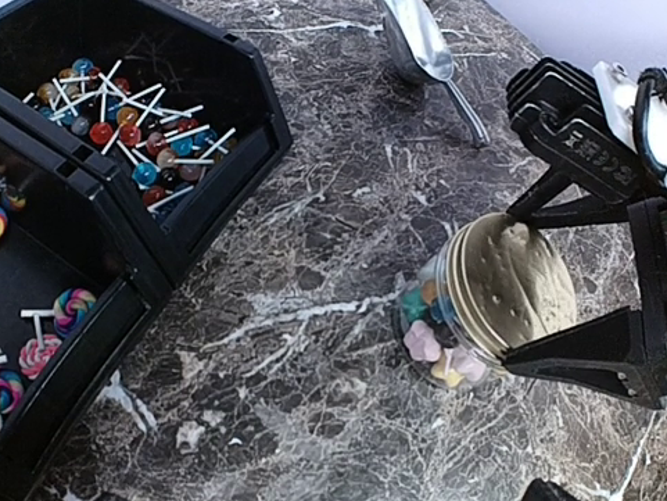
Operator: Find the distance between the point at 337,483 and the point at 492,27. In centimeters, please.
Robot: 57.1
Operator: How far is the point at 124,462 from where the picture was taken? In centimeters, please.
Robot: 19.0
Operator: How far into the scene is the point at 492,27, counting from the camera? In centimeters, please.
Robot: 55.7
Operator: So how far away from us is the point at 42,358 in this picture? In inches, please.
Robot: 7.6
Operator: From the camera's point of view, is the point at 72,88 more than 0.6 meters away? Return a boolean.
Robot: false
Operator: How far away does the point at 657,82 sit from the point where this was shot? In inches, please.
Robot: 4.9
